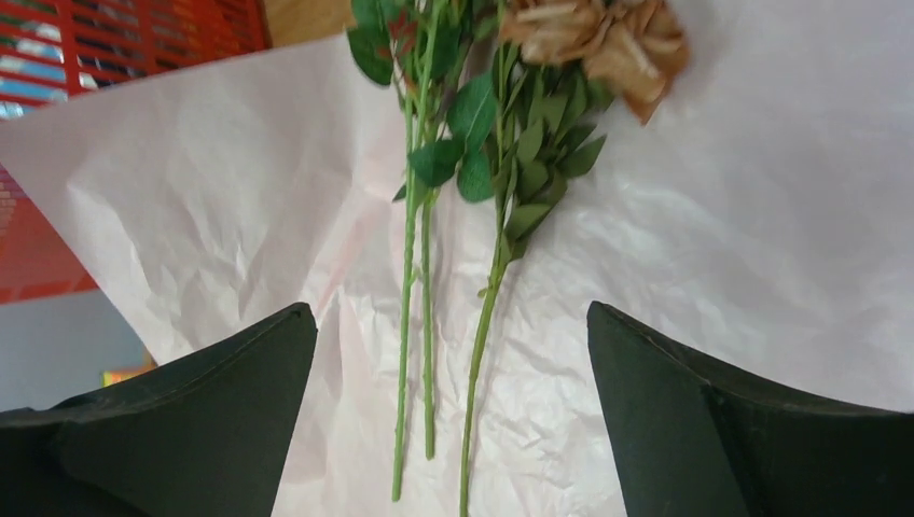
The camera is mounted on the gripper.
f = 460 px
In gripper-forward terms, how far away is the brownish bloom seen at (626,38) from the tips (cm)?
10.8cm.
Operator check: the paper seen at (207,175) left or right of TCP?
Left.
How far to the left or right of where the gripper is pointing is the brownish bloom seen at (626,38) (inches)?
Right by 3.0in.
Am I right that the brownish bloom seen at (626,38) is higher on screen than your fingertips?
Yes.
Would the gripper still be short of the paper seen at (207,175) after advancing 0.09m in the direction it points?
Yes.
